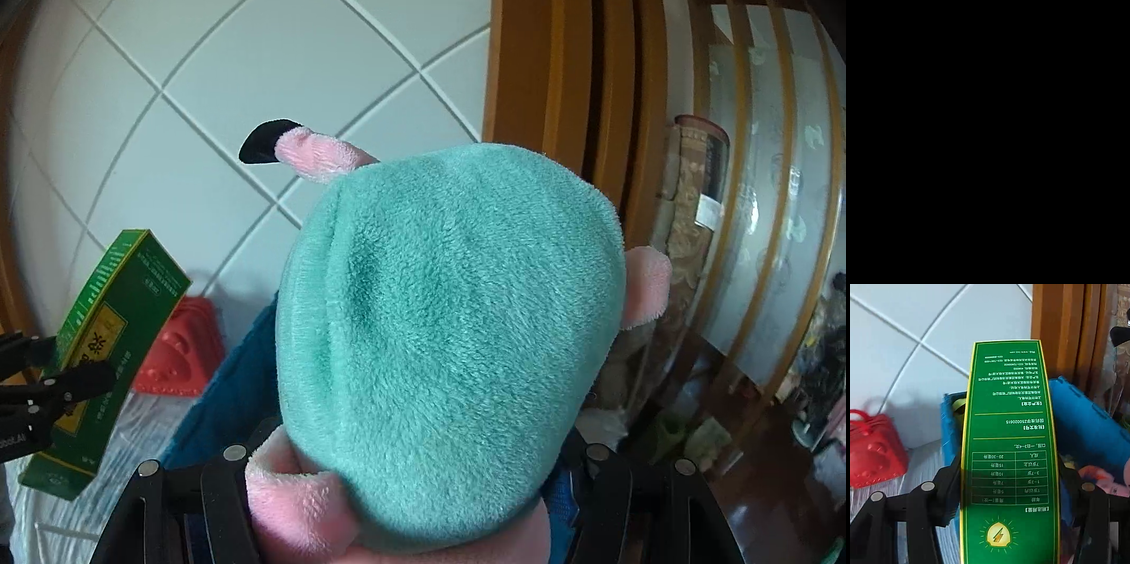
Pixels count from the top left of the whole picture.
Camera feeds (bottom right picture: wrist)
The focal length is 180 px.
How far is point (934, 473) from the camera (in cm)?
60.3
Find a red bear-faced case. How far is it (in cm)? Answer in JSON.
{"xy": [866, 451], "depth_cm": 42.8}
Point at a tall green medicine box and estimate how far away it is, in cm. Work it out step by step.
Position in the image: (1009, 448)
Opposite edges: (960, 456), (1057, 456)
Size in pixels = 1057 - 960 = 97 px
Actual size ~ 5.6 cm
Depth = focal length * actual size / size in pixels = 180 * 5.6 / 97 = 10.4 cm
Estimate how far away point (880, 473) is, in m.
0.479
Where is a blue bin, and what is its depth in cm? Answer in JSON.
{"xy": [1082, 419], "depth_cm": 49.8}
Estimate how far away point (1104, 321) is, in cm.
69.2
